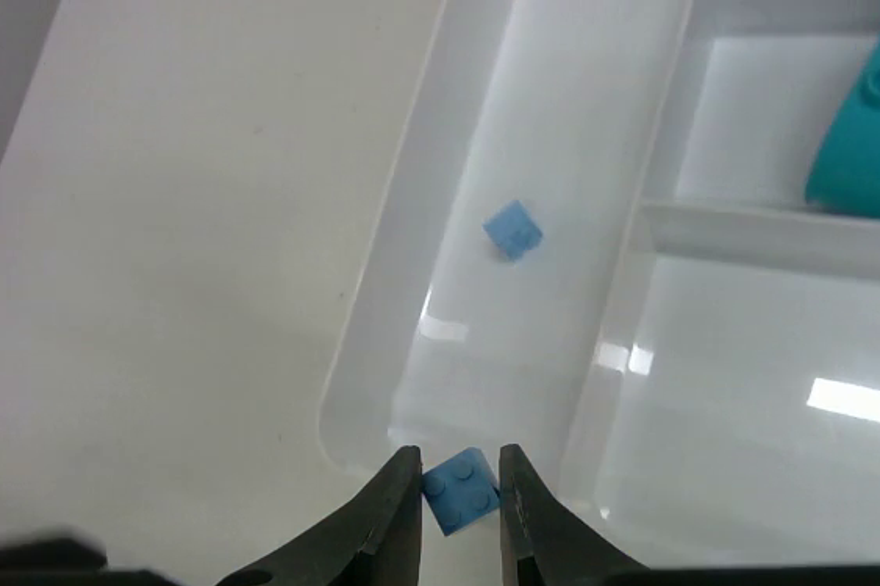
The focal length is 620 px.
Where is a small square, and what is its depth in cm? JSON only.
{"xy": [515, 233], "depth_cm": 22.4}
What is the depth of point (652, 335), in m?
0.207
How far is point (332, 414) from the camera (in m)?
0.216
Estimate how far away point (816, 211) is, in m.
0.191
